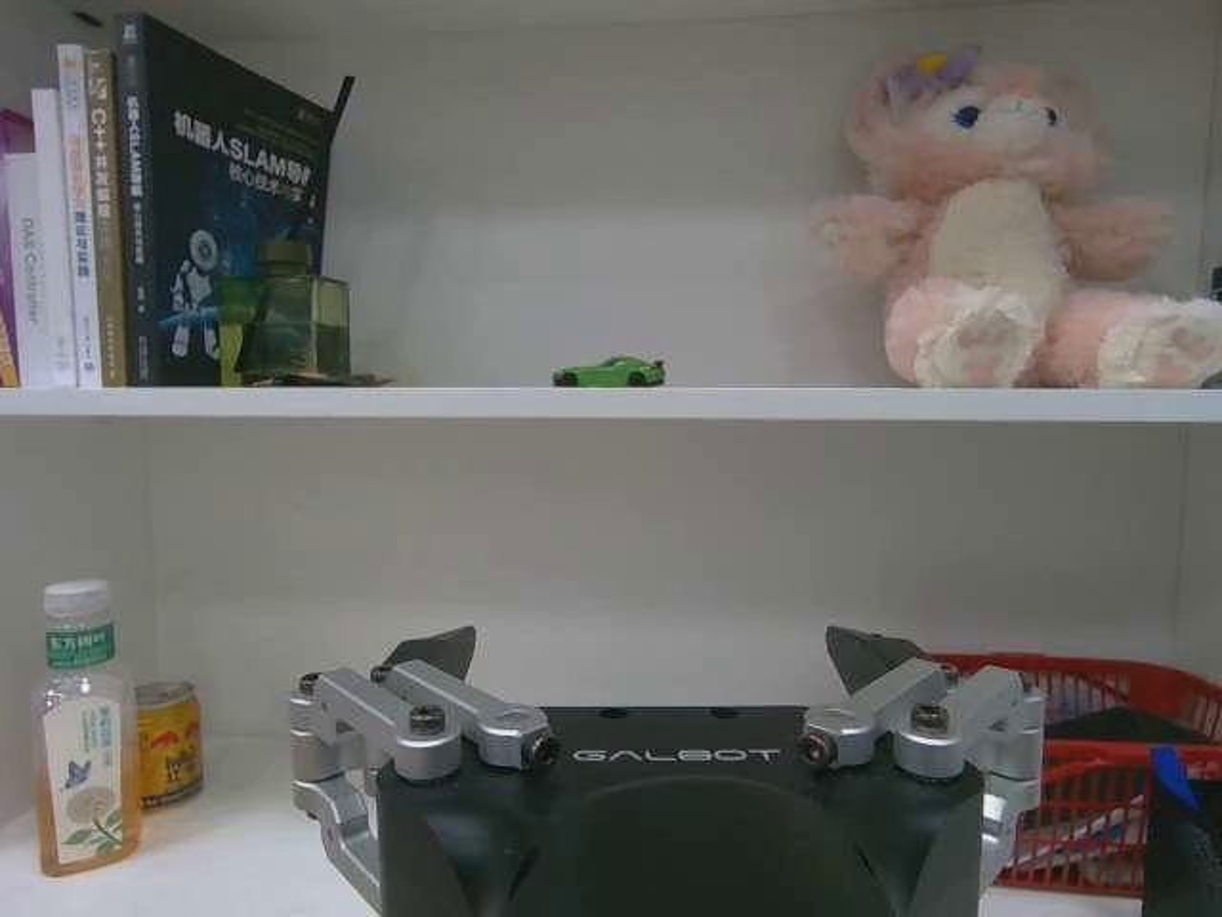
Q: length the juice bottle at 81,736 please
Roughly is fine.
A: 208 mm
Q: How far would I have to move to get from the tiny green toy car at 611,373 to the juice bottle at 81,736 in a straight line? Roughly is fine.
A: 455 mm
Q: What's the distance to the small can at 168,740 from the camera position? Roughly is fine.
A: 618 mm
